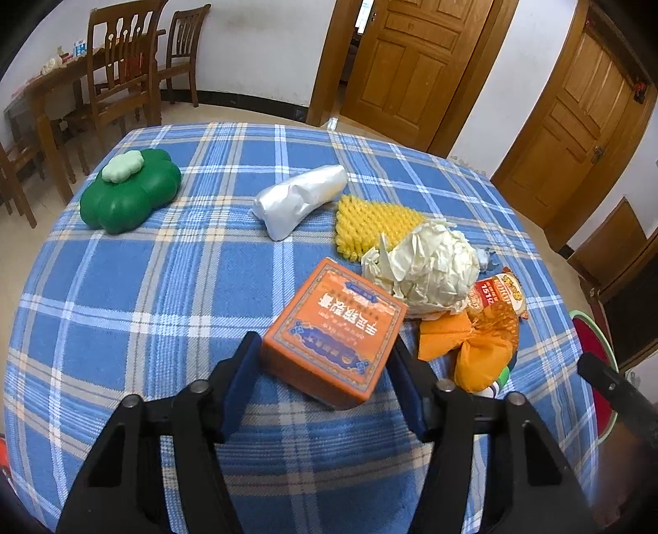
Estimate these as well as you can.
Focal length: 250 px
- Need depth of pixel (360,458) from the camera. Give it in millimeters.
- 100 millimetres
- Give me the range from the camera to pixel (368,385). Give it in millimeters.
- 84 millimetres
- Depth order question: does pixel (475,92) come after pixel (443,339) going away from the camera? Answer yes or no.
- yes
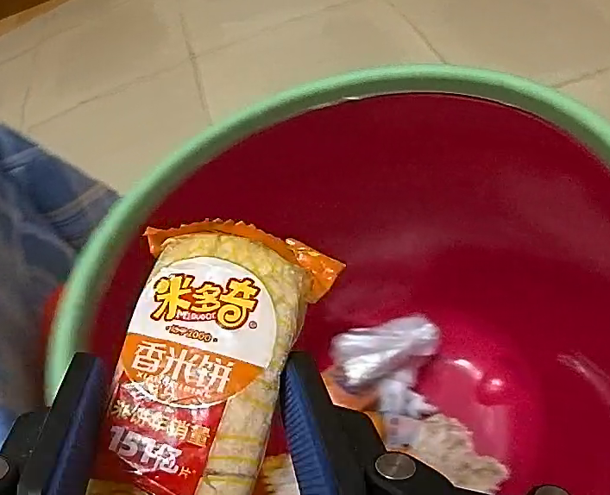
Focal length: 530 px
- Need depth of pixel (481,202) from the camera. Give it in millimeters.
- 274 millimetres
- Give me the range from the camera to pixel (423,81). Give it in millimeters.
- 230 millimetres
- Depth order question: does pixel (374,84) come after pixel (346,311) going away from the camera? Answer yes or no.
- no
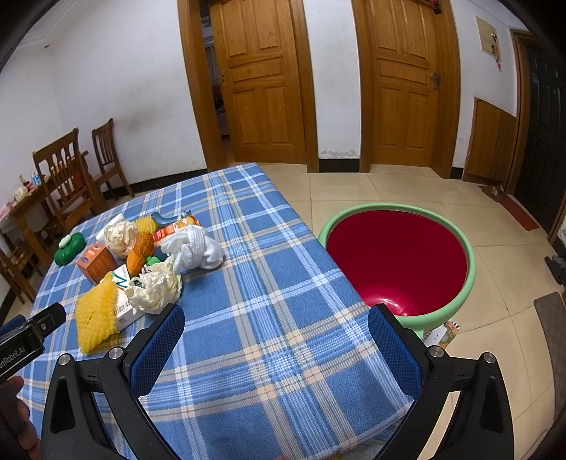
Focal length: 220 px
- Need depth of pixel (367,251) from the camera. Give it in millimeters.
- 417 millimetres
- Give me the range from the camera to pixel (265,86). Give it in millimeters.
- 1564 millimetres
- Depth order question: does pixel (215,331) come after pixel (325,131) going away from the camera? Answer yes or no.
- no
